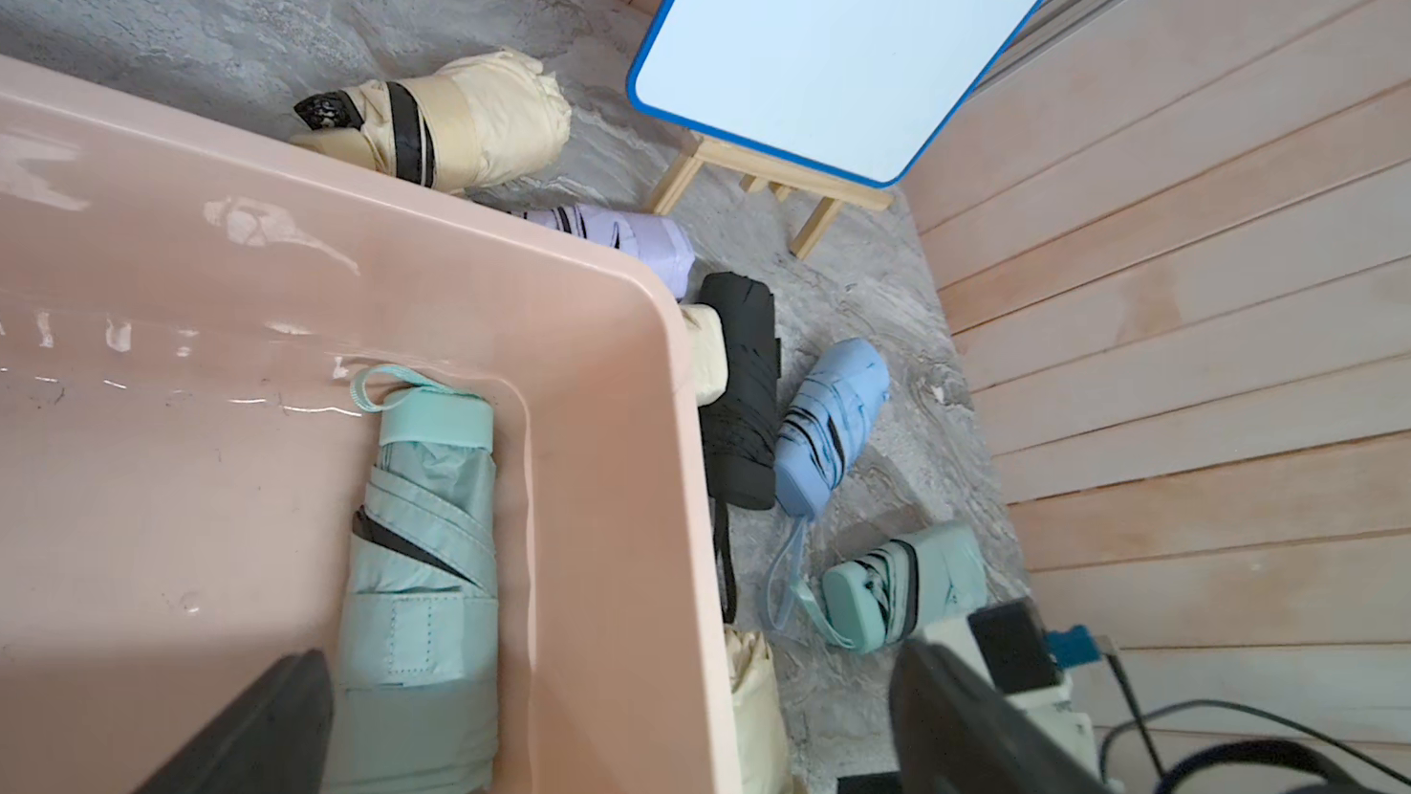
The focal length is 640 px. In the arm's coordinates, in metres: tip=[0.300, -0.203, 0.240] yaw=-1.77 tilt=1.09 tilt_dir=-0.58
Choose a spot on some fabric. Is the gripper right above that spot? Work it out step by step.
Fabric: at (414, 738)
Going straight down, the gripper lands at: (287, 683)
Offset right in the picture ≈ 0.038 m
Offset up in the picture ≈ -0.017 m
Picture right, in the arm's axes = (cos(yaw), sin(yaw)) = (cos(-1.77), sin(-1.77)) = (-0.198, -0.980)
Picture up, in the arm's axes = (-sin(yaw), cos(yaw)) = (0.980, -0.198)
Move = offset right × picture right + offset up × picture up = 0.038 × (-0.198, -0.980) + (-0.017) × (0.980, -0.198) = (-0.024, -0.034) m
New position = tip + move = (0.300, -0.203) + (-0.024, -0.034) = (0.276, -0.237) m
Length of the move = √((-0.024)² + (-0.034)²) = 0.042 m
Lined up (within 0.02 m)? 0.042 ≥ 0.02, so no
